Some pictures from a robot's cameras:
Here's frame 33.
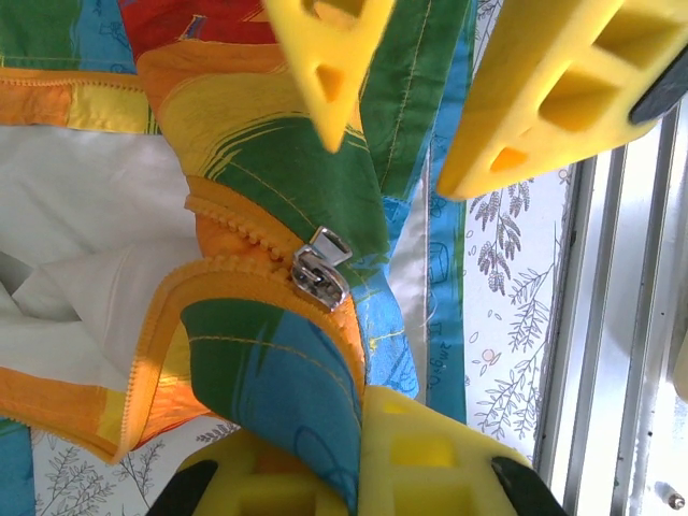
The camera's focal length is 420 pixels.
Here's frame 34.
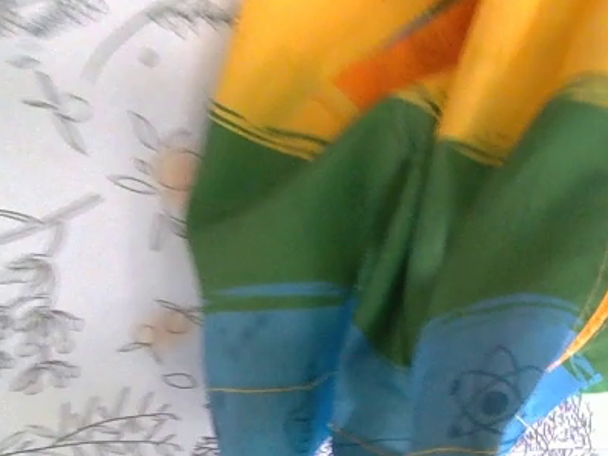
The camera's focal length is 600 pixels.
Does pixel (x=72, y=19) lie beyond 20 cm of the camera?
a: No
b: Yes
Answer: a
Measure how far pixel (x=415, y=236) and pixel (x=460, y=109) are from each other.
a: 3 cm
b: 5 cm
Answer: a
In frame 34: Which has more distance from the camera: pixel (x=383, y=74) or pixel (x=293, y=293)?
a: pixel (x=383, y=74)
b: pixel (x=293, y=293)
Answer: a
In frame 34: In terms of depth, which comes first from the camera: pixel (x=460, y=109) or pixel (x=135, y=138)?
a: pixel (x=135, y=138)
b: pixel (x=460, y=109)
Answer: b
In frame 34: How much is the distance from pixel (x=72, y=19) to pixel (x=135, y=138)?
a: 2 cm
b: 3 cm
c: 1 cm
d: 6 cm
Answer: b
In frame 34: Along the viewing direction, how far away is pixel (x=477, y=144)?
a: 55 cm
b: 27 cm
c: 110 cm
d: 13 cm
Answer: d
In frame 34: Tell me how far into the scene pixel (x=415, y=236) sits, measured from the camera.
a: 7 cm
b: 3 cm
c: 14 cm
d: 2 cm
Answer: c
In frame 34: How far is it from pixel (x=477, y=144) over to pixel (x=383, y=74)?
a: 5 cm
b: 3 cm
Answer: a
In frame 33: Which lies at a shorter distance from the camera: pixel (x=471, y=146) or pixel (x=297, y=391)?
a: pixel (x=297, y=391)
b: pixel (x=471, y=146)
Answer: a
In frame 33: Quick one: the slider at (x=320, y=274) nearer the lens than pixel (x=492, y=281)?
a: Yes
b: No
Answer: a
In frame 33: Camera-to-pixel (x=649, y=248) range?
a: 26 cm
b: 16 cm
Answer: a
